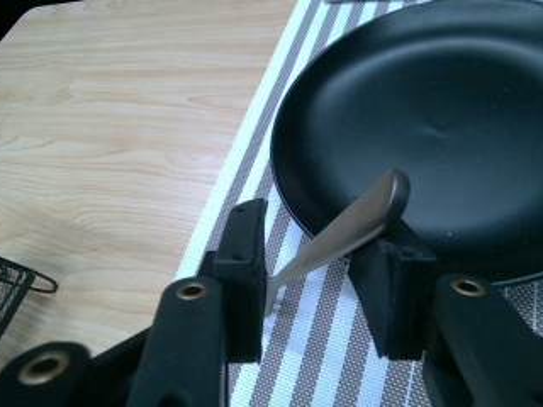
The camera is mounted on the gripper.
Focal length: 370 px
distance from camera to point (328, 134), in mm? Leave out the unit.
259
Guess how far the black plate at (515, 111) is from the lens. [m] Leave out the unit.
0.222
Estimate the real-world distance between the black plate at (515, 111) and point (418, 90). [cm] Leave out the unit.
6.1
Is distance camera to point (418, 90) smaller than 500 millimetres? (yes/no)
Yes.
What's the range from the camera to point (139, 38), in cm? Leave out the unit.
43.3
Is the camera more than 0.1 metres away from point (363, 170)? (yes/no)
Yes.
